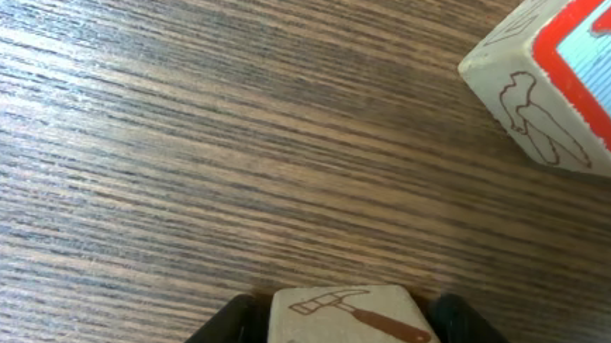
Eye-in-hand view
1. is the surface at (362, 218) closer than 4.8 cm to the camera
no
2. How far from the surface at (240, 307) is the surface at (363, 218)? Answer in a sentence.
The estimated distance from the surface at (240, 307) to the surface at (363, 218) is 3 cm.
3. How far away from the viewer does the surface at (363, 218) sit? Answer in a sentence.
Relative to the camera, the surface at (363, 218) sits at a depth of 10 cm.
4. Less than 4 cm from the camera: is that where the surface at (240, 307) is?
no
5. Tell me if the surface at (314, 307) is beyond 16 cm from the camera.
no
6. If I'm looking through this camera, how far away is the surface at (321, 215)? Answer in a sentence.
The picture puts the surface at (321, 215) at a depth of 10 cm.
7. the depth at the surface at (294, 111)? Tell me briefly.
The depth of the surface at (294, 111) is 10 cm.
